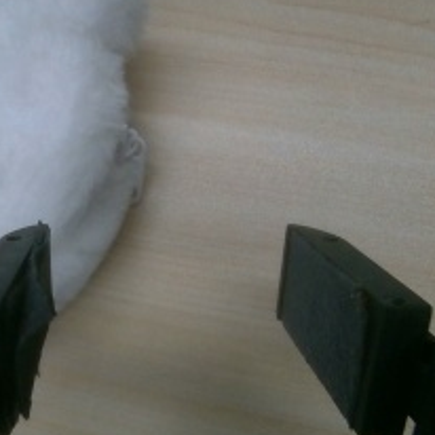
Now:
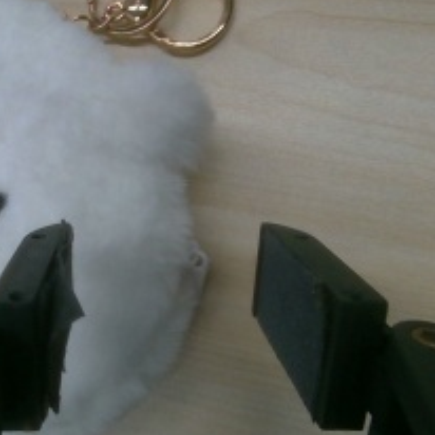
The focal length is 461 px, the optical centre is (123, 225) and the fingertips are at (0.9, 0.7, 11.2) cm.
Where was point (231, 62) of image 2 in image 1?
out of view
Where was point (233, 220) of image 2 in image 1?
[172, 122]
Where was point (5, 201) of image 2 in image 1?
out of view
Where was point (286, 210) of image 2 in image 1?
[221, 112]
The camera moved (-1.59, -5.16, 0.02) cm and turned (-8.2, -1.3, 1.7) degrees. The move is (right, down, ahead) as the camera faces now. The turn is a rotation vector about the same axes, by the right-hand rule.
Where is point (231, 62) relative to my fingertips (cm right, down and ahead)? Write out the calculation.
In image 1: out of view, so can't triangulate
Estimated depth ~ 14.0 cm
Right of the camera = (x - centre x) * depth / focal length = (231 - 123) * 14.0 / 461 = 3.3 cm
Down from the camera = (y - centre y) * depth / focal length = (62 - 225) * 14.0 / 461 = -5.0 cm
Offset = (right, down, depth) - fingertips = (3.3, -5.0, 14.0) - (0.9, 0.7, 11.2) = (2.4, -5.7, 2.8) cm
Would closing now pinch that exact spot? no
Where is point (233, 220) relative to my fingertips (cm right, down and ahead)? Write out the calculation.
In image 1: (172, 122)
Lens distortion: small
With the camera's turn undone = (172, 122) rotated by (8.2, 1.3, -1.7) degrees = (181, 48)
Parallax in y = 48 - 220 = -172 px
Pixels from centre = 48 - 225 = -177 px
Depth = (focal length * move down - pixels from centre * move ahead) / parallax = (461 * (-5.16) - (-177) * 0.02) / (-172) = (-2378.76 - (-3.54)) / (-172) = -2375.22 / (-172) = 13.8 cm
Right of the camera = (x - centre x) * depth / focal length = (233 - 123) * 13.8 / 461 = 3.3 cm
Down from the camera = (y - centre y) * depth / focal length = (220 - 225) * 13.8 / 461 = -0.1 cm
Offset = (right, down, depth) - fingertips = (3.3, -0.1, 13.8) - (0.9, 0.7, 11.2) = (2.4, -0.8, 2.6) cm
Would closing now pinch that exact spot? no
